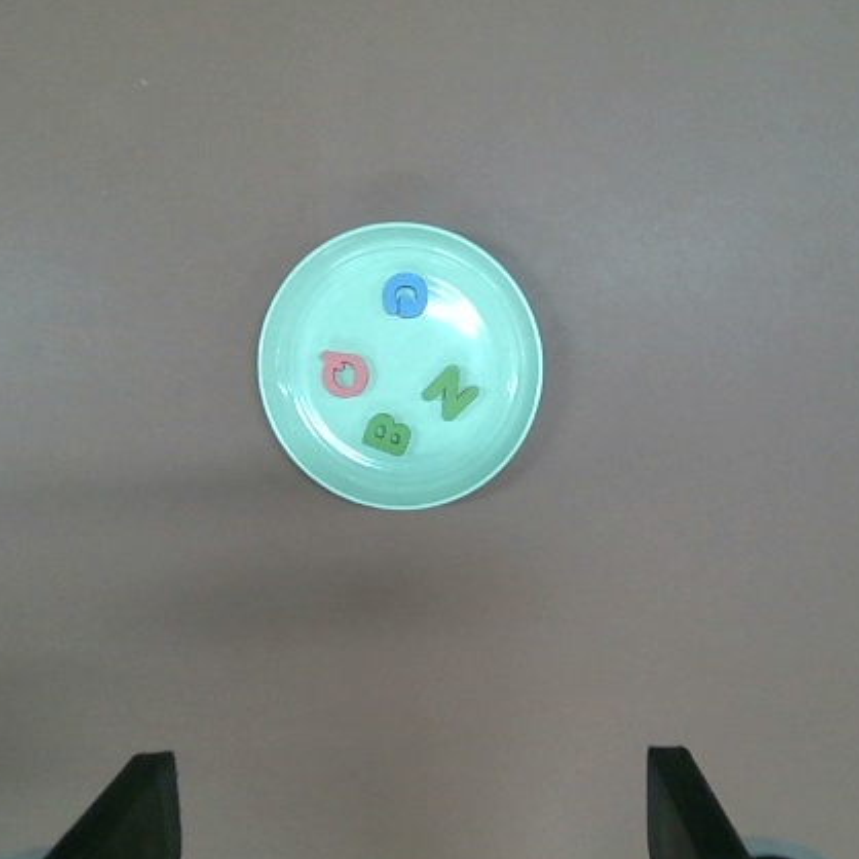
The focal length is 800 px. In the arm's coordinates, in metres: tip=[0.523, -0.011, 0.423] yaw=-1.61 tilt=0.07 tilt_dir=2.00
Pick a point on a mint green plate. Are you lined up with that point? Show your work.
Mint green plate: pixel (399, 342)
Going straight down, the gripper lands at: (477, 475)
Error right in the picture ≈ -0.056 m
Error up in the picture ≈ 0.094 m
Picture right, in the arm's axes = (cos(yaw), sin(yaw)) = (cos(-1.61), sin(-1.61)) = (-0.039, -0.999)
Picture up, in the arm's axes = (-sin(yaw), cos(yaw)) = (0.999, -0.039)
Move = error right · picture right + error up · picture up = -0.056 · (-0.039, -0.999) + 0.094 · (0.999, -0.039) = (0.096, 0.052) m
Target = tip + move = (0.523, -0.011) + (0.096, 0.052) = (0.619, 0.041) m
Distance to move = √(0.096² + 0.052²) = 0.109 m
Lined up (within 0.02 m)? 0.109 ≥ 0.02, so no
